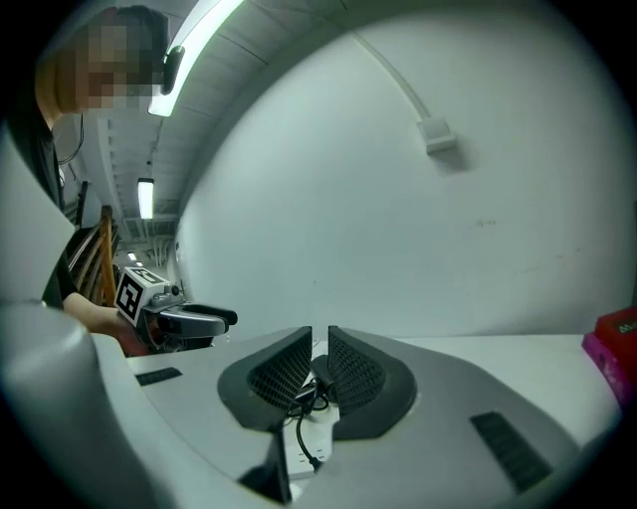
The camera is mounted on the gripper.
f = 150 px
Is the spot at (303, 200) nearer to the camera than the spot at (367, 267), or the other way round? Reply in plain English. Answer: It's the spot at (367, 267).
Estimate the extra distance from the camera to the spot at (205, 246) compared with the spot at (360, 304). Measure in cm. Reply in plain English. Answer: Around 81.5 centimeters, I think.
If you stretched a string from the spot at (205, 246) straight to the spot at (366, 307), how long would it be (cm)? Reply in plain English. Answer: It's about 157.0 centimeters.
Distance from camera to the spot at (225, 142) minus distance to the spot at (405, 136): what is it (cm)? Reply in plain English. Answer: It's 60.5 centimeters deeper.
